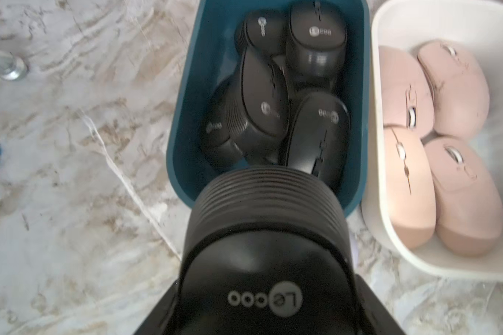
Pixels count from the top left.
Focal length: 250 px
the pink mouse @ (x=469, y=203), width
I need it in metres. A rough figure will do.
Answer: 0.05 metres
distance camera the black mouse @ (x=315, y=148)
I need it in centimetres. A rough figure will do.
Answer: 22 centimetres
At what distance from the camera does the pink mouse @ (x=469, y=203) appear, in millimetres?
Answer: 226 millimetres
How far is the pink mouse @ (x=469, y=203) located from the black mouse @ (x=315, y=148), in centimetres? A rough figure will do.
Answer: 15 centimetres
